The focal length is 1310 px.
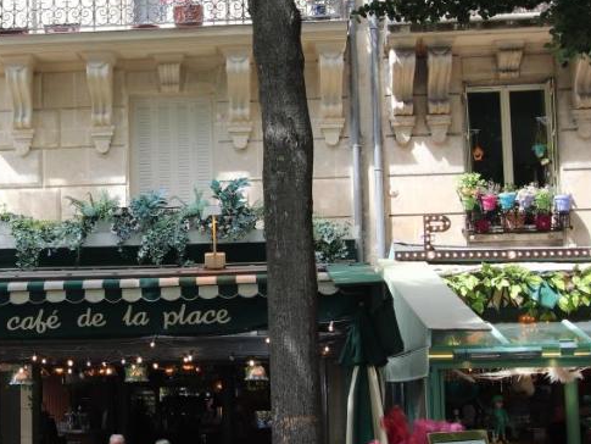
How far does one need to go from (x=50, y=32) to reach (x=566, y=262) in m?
7.10

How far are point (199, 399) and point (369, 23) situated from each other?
5.85 meters

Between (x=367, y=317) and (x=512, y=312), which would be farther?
(x=512, y=312)

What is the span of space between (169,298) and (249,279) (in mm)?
788

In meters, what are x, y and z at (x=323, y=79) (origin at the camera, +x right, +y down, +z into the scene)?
(0.35, -1.85, 17.31)

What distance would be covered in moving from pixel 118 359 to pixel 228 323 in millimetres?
5578

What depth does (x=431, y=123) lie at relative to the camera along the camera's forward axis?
1744cm

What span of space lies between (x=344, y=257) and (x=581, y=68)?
3834 millimetres

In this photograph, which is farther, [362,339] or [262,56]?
[362,339]

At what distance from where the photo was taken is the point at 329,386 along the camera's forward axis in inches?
705

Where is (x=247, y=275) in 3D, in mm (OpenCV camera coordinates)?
(-445, 493, 12264)

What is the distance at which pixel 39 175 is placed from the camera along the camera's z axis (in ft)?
56.9

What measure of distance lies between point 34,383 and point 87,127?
3.82 m

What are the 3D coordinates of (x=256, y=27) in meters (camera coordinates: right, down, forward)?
(-0.22, -1.11, 7.52)

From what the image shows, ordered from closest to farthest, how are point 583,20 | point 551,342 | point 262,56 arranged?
1. point 262,56
2. point 583,20
3. point 551,342

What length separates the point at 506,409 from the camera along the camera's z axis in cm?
1707

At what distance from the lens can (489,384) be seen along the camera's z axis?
55.8ft

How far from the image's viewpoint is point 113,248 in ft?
54.8

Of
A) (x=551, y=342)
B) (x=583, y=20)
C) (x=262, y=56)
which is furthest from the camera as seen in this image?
(x=551, y=342)

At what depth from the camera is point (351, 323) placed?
38.8 feet

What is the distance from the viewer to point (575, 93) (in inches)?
685

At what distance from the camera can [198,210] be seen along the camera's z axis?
16.8 m

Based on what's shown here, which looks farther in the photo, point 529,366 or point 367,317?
point 529,366
